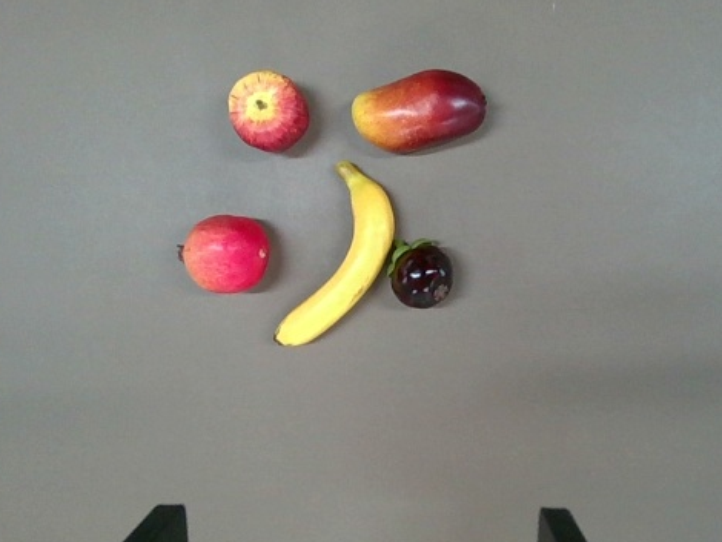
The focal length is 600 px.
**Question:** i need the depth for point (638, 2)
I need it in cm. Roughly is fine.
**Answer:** 55 centimeters

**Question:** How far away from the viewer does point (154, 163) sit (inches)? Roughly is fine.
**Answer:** 25 inches

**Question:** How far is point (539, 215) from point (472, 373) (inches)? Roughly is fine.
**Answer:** 7 inches

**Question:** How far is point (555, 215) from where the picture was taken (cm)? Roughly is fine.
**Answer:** 57 centimeters

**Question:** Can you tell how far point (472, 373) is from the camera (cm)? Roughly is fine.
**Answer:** 60 centimeters

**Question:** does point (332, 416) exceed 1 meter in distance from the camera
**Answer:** No

